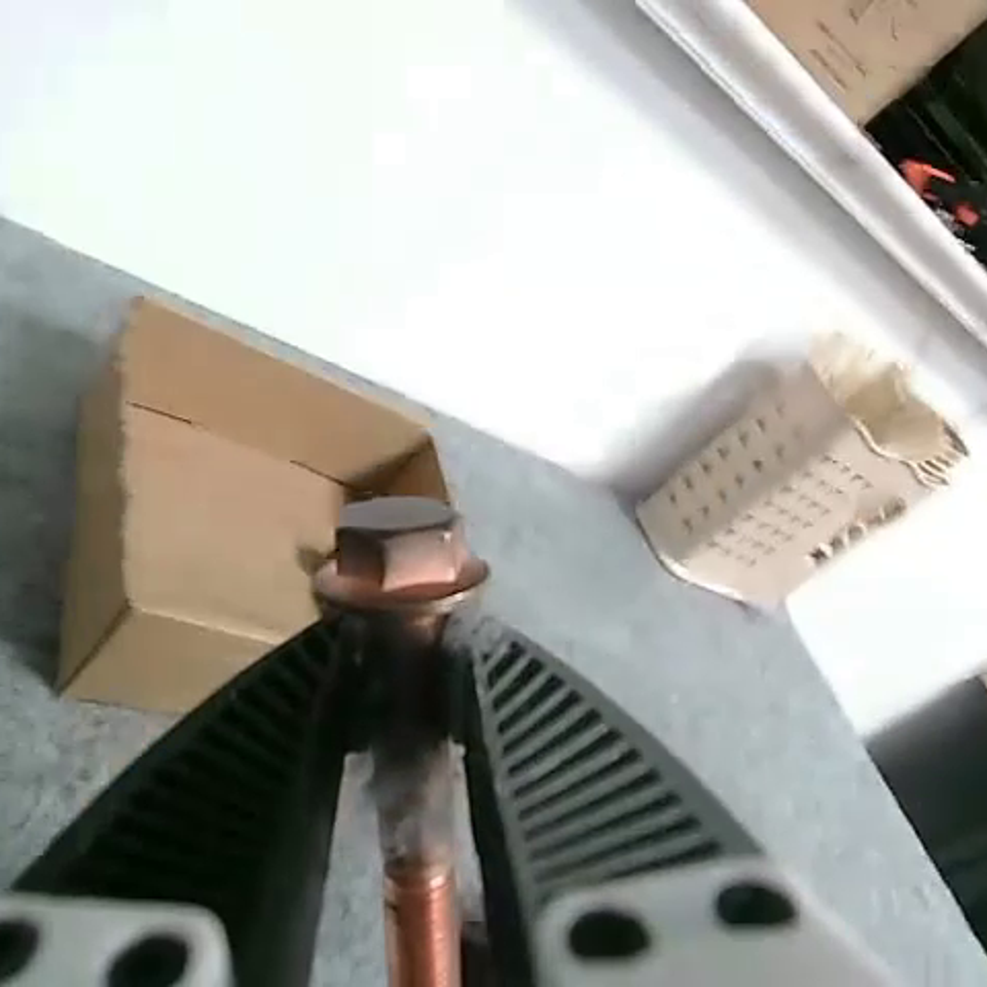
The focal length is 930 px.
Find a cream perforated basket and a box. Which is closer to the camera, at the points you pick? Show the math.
Cream perforated basket: at (837, 451), depth ≈ 56.3 cm
Box: at (221, 453), depth ≈ 40.5 cm
Comparison: 40.5 < 56.3
Closer to the camera: box
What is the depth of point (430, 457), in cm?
43.6
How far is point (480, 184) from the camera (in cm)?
45.8
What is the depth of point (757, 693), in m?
0.602
